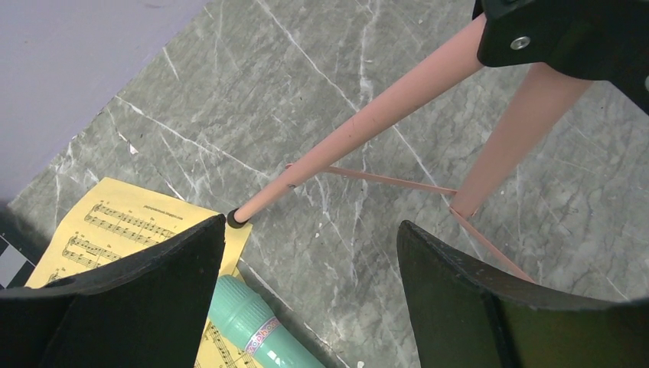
- If the photo is rotated 180 degrees, on which side of the pink leg near (451, 63) does the mint-green tube near (244, 320) appear, right or left?
[A] right
[B] left
- [A]
- If this photo were printed on thin paper and held up to a light, would the pink leg near (451, 63) look to the left or right of the yellow sheet music near (125, 218) when seen from the back?
[A] left
[B] right
- [A]
- For a vector drawn from the yellow sheet music near (125, 218) to the mint-green tube near (244, 320) in image coordinates, does its horizontal component point right or left?
[A] right
[B] left
- [A]
